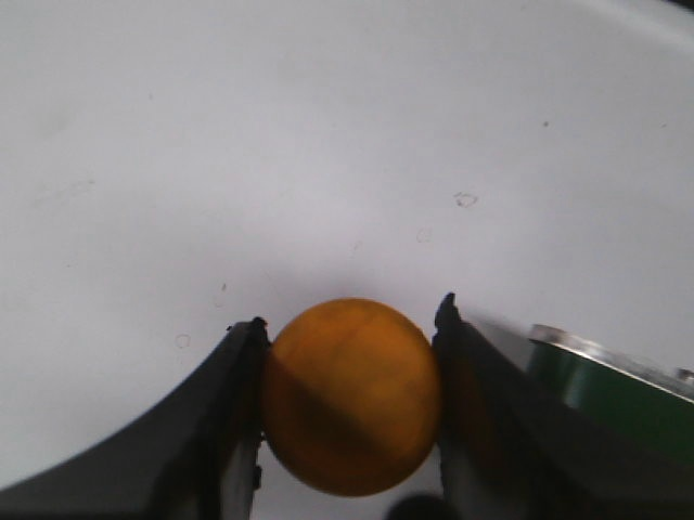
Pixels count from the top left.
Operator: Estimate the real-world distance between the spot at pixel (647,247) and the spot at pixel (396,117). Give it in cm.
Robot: 11.8cm
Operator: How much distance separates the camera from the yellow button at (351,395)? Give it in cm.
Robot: 10.8cm
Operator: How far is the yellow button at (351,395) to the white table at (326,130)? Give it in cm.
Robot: 13.9cm
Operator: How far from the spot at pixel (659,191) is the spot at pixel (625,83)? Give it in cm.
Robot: 4.9cm
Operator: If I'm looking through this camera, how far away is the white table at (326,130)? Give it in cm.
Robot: 22.3cm
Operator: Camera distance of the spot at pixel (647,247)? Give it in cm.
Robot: 22.4cm
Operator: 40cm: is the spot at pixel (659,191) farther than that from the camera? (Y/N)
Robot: N
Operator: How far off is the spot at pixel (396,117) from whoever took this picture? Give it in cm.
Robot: 22.6cm
